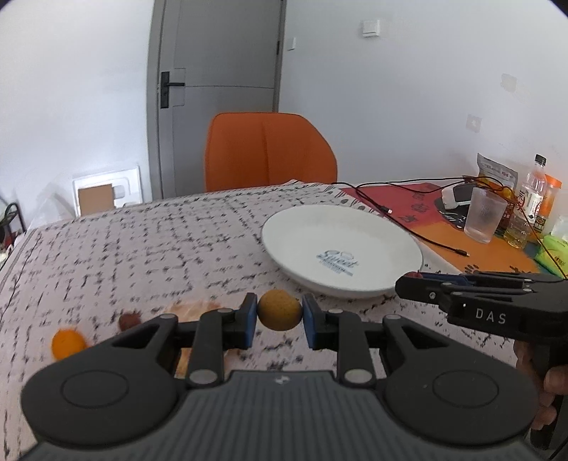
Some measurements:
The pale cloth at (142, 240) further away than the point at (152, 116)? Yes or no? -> no
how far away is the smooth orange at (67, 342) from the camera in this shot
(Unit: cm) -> approx. 15.0 cm
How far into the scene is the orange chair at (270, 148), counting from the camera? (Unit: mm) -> approx. 849 mm
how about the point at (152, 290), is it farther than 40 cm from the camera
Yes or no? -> no
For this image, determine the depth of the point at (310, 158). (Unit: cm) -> approx. 88.3 cm
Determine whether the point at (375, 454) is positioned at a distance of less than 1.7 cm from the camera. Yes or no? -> no
